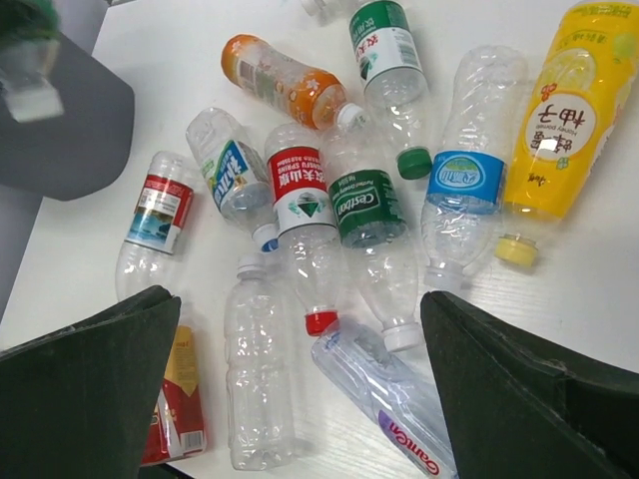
So which is further, the yellow bottle at 600,44 or the orange bottle at 295,87? -> orange bottle
is the orange bottle at 295,87 thinner than 3 centimetres across
Answer yes or no. -> No
